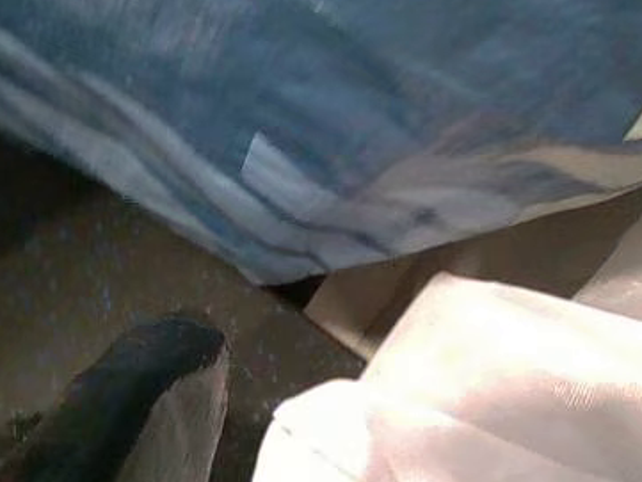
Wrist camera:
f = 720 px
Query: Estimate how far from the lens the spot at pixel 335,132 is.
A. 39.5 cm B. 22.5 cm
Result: B
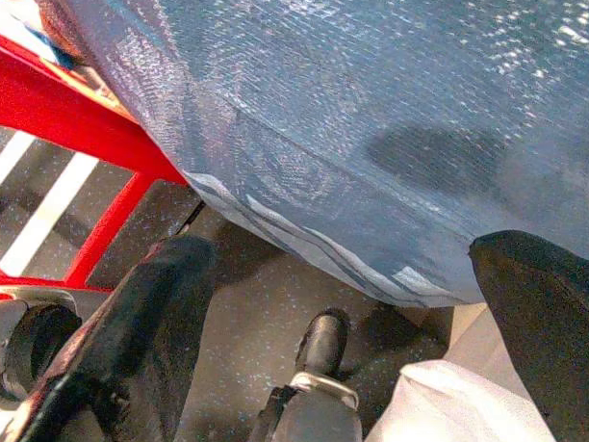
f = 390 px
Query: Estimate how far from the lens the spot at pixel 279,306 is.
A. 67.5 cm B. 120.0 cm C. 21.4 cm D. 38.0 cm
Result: A
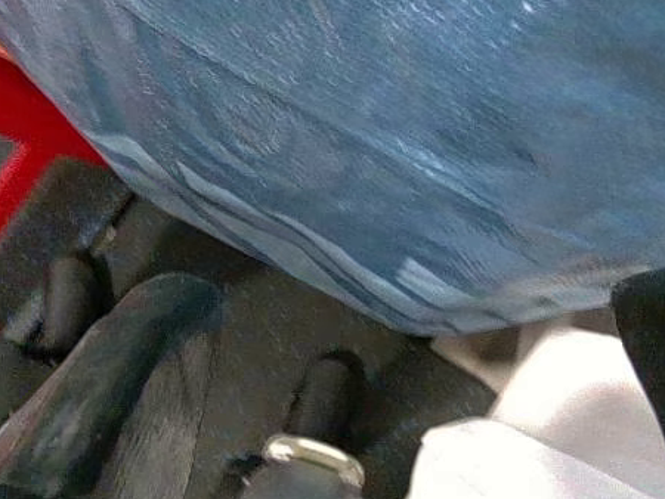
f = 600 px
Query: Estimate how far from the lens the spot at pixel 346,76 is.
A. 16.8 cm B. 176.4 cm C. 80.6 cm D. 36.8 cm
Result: A
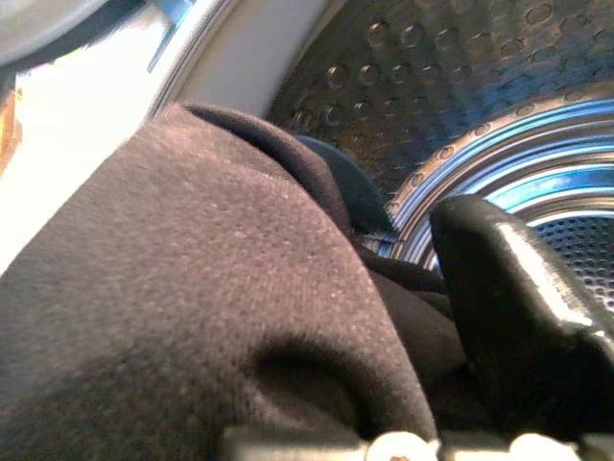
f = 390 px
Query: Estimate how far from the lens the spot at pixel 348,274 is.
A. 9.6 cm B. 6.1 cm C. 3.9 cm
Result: B
